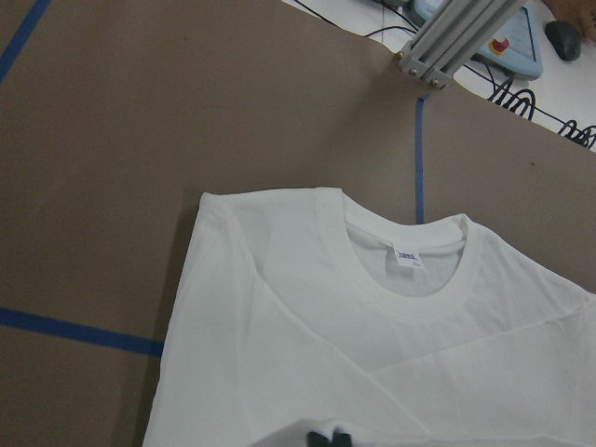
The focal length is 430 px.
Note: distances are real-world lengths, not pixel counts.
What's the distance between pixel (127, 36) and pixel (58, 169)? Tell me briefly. 15.3 cm
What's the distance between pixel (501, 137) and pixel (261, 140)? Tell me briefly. 34.6 cm
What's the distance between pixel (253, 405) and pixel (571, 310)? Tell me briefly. 38.9 cm
